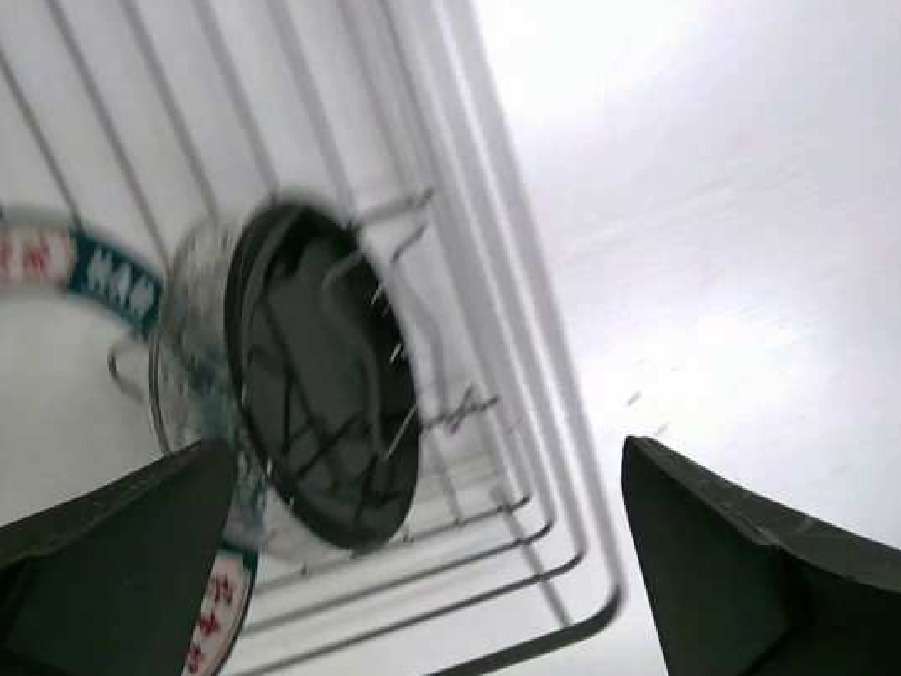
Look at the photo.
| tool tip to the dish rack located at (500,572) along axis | 0.078 m |
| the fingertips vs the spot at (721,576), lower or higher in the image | higher |
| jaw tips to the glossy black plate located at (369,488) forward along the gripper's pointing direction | 0.057 m |
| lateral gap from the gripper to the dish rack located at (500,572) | right: 0.038 m |
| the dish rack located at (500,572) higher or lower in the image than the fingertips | lower |
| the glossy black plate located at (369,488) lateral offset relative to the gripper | left: 0.027 m |
